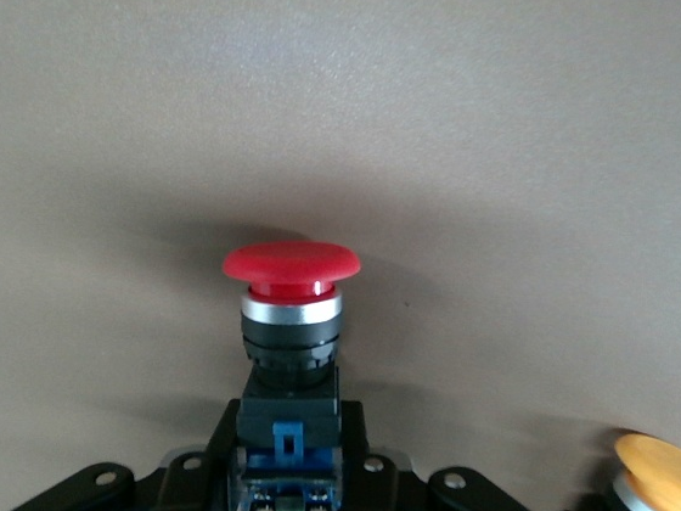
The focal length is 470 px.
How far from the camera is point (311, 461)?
0.130 metres

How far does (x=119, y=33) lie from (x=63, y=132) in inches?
1.39

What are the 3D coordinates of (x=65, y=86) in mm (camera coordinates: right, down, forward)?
(-85, -52, 143)

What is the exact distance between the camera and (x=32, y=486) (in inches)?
6.86

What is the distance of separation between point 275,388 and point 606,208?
0.393ft

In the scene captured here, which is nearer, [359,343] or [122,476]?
[122,476]

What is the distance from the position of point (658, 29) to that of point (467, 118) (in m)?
0.061

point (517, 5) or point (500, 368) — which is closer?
point (517, 5)

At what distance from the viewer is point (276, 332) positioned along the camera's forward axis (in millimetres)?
125

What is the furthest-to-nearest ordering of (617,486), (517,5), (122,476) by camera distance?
1. (617,486)
2. (517,5)
3. (122,476)

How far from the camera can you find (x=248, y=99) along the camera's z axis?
145mm

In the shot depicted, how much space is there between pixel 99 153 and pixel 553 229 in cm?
14.9

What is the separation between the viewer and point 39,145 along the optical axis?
0.147 meters

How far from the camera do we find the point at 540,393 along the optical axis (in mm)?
169

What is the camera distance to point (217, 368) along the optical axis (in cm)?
16.5

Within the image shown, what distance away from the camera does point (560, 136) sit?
0.149 m

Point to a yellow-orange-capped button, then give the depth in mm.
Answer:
[667, 472], 154 mm

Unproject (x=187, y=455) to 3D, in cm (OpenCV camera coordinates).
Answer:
(-4.0, 5.2, 12.1)
